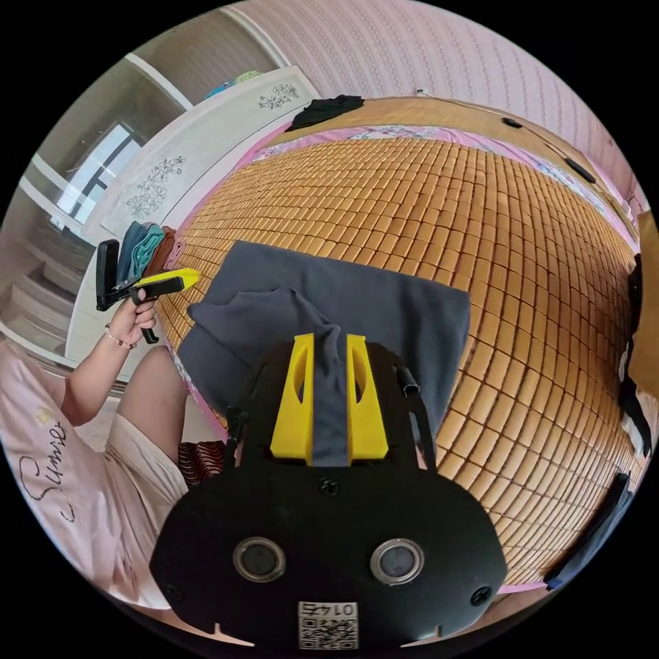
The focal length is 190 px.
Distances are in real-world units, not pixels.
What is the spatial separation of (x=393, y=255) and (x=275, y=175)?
0.54 meters

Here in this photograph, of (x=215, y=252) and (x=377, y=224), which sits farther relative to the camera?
(x=215, y=252)

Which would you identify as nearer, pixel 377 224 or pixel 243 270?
pixel 377 224

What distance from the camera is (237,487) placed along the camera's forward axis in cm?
4.1

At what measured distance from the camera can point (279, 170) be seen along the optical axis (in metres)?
0.49

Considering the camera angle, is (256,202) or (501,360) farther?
(256,202)

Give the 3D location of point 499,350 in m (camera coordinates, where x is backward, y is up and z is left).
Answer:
(-0.155, -0.016, -0.178)

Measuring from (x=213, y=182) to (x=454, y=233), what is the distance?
120.0 cm

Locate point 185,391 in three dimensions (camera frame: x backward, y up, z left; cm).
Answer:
(-40.0, -14.4, 37.0)

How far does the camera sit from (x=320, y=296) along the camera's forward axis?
0.25 metres

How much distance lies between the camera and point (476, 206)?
0.698 ft

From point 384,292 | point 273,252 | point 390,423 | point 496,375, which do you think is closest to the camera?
point 390,423

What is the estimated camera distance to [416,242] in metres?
0.23

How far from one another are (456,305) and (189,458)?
0.55 m

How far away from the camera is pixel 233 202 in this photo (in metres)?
0.52

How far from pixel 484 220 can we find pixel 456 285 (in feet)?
0.46

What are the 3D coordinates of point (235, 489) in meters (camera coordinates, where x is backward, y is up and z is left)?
(-0.041, -0.044, 0.027)

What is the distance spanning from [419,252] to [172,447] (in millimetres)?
579

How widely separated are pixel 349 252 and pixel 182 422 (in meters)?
0.52

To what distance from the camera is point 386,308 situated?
21.2 centimetres

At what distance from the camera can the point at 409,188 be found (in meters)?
0.27

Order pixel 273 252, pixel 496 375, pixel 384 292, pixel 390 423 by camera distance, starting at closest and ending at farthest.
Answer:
pixel 390 423, pixel 496 375, pixel 384 292, pixel 273 252

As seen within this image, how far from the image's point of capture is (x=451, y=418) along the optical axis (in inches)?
6.18
